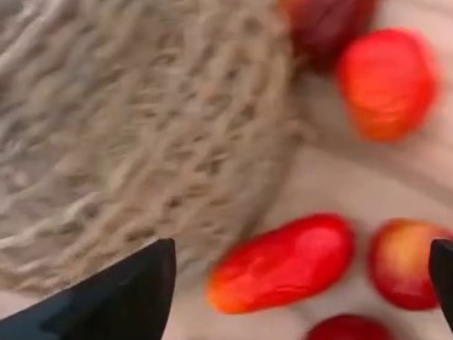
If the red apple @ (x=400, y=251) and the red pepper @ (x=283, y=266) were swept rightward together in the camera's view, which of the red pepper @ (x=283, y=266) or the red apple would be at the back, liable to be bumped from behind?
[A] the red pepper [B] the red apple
A
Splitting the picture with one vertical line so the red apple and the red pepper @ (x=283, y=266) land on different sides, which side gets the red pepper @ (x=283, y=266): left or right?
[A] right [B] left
B
